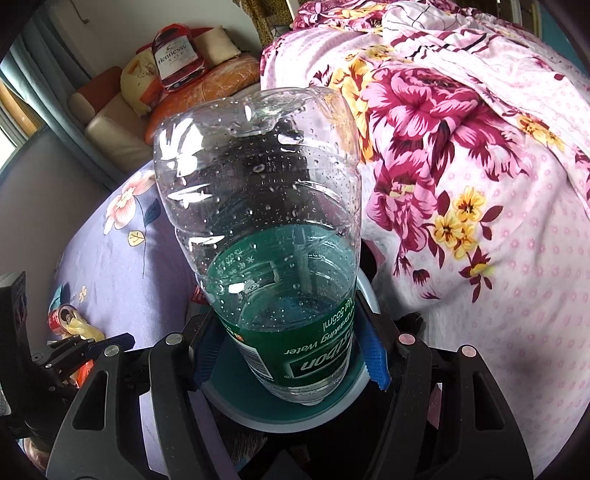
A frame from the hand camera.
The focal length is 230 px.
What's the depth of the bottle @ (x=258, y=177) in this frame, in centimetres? 6.6 cm
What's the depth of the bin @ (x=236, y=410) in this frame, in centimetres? 19.5 cm
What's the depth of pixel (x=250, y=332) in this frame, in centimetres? 7.9 cm
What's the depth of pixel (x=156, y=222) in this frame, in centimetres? 30.4 cm
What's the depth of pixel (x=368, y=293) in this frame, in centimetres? 21.2 cm
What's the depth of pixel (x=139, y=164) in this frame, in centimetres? 89.2 cm
